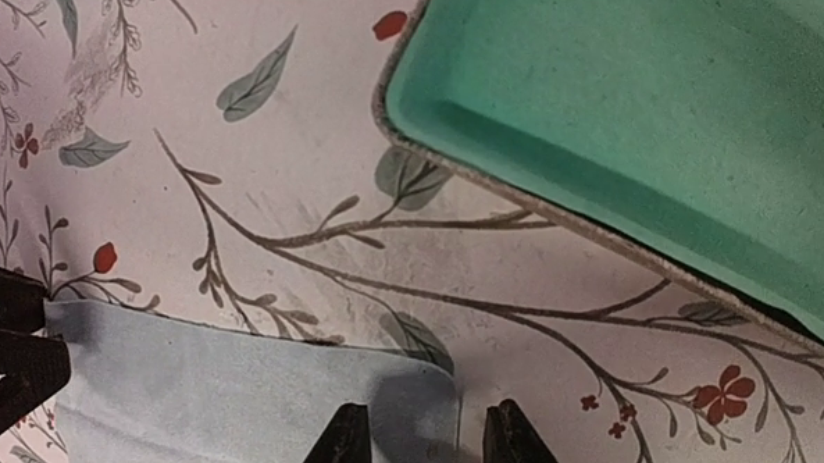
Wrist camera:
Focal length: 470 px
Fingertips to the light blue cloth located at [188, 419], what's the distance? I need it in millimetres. It's 67 millimetres.
